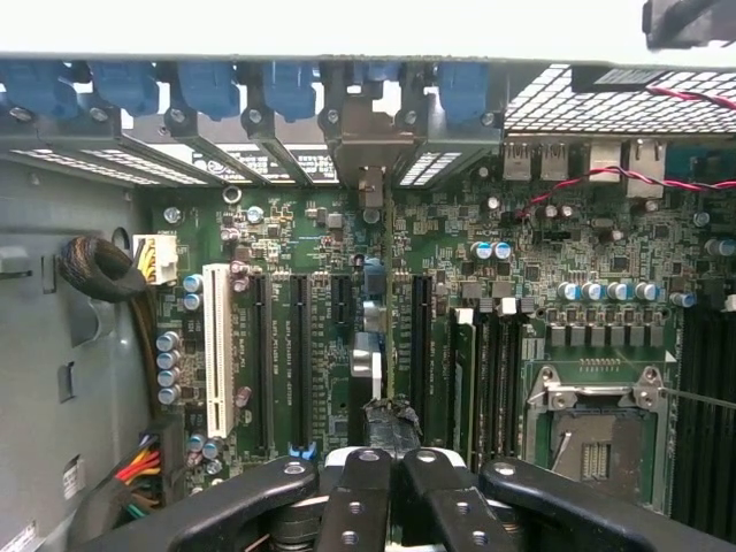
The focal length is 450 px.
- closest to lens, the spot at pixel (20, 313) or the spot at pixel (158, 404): The spot at pixel (20, 313).
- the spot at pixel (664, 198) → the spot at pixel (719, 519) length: 17.6 cm.
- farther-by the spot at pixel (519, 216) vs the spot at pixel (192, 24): 14.4 cm.
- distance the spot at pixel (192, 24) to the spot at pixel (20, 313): 12.5 cm.
